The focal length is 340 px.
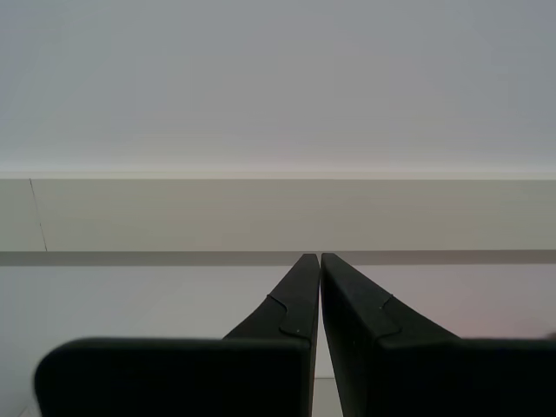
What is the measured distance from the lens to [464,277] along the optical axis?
601mm

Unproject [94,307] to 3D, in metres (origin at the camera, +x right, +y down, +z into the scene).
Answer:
(-0.337, 0.171, 0.588)

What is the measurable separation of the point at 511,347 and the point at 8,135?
2.095 feet

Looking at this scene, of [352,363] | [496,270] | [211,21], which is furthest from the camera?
[496,270]

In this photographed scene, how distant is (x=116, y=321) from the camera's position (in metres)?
0.599

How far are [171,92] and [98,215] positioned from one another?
0.711ft

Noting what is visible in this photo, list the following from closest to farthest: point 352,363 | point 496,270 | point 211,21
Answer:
point 352,363
point 211,21
point 496,270

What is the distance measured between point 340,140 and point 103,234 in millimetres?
389

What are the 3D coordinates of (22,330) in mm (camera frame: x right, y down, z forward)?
(-474, 217, 601)

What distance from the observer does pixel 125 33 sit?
17.76 inches

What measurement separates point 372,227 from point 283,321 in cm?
48.0

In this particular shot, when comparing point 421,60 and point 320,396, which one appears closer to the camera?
point 421,60

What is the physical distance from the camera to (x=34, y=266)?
0.561 meters

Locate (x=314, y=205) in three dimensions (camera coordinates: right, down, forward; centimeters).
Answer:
(4.3, -0.6, 51.1)

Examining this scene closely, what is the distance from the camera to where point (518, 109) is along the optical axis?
493 mm

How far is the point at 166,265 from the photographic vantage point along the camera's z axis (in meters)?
0.566

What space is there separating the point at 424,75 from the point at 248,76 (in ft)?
0.811

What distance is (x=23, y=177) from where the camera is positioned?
493 millimetres

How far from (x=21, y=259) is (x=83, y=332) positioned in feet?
0.540

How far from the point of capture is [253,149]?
505 millimetres

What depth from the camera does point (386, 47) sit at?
463mm

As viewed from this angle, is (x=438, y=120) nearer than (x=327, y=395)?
Yes
